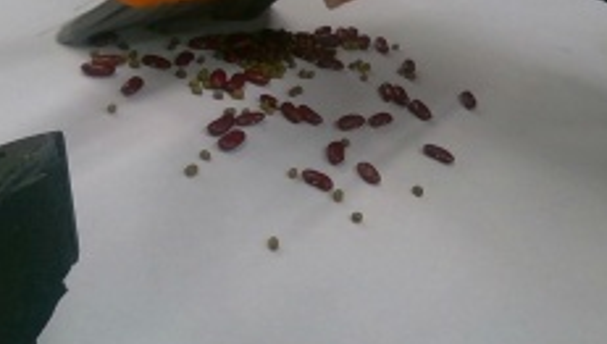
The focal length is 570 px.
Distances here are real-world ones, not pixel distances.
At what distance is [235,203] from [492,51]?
25.8 cm

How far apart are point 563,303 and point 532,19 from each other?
1.030 feet

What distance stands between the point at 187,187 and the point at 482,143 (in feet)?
0.546

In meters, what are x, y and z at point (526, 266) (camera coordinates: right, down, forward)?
(0.096, 0.040, 0.248)

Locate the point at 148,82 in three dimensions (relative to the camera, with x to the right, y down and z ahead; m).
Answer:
(-0.080, -0.046, 0.290)

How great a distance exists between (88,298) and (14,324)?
0.124m

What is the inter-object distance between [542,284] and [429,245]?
4.9cm

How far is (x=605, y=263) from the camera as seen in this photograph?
0.854 ft

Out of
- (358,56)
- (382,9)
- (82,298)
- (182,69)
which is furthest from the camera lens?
(382,9)

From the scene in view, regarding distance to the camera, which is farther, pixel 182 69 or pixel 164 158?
pixel 182 69

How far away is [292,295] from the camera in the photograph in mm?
211

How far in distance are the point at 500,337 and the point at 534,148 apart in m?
0.141

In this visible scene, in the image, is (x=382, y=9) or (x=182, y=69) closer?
(x=182, y=69)

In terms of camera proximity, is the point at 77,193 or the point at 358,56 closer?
the point at 77,193

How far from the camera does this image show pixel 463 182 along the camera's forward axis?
284mm

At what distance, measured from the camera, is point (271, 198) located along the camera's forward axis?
0.807 ft

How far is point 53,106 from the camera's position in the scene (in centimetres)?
26.0

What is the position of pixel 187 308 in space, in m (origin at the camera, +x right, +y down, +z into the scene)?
(-0.040, 0.046, 0.197)

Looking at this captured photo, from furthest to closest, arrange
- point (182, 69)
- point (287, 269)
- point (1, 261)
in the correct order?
point (182, 69) > point (287, 269) > point (1, 261)

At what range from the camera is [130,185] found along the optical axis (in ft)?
0.767

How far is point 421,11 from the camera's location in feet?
1.438

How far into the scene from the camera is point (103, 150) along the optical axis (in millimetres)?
245

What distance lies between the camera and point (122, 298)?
0.194 meters
